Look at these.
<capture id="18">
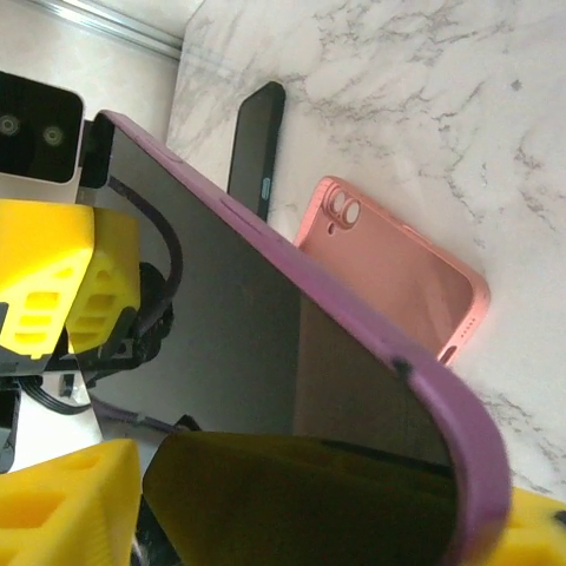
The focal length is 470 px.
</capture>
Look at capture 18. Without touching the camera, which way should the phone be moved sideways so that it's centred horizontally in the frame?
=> left
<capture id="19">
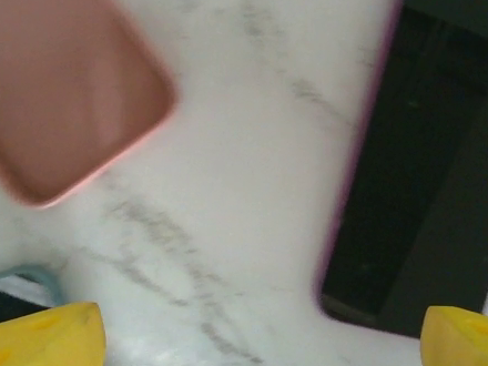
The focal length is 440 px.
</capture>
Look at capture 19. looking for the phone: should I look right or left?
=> right
